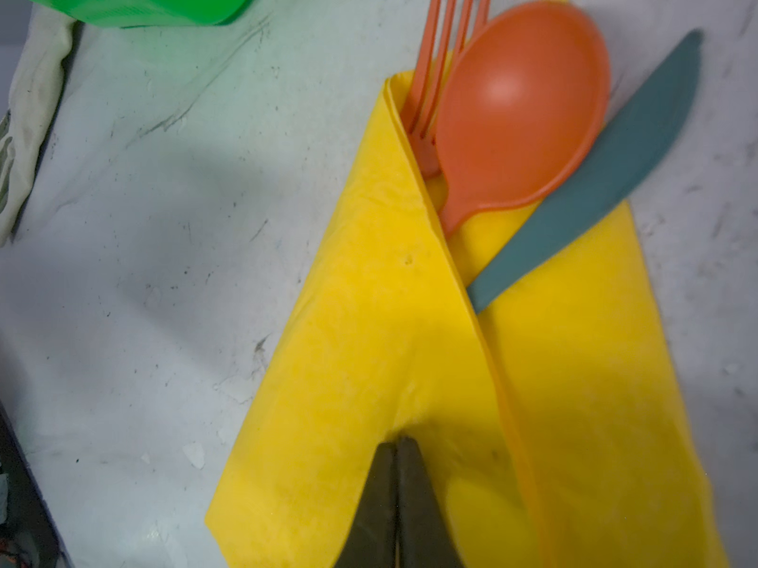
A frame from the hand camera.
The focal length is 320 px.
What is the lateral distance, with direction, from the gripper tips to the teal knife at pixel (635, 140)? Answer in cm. right by 5.6
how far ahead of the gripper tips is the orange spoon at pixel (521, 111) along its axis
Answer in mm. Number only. 24
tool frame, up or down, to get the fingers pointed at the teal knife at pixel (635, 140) up
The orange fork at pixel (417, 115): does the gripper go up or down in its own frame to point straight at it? up
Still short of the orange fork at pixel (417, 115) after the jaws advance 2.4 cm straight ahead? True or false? True.
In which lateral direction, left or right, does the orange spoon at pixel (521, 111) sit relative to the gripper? right
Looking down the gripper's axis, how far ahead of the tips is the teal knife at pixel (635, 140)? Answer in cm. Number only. 1.5
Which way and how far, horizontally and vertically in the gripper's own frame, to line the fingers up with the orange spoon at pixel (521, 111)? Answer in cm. right by 3.2, up by 8.6
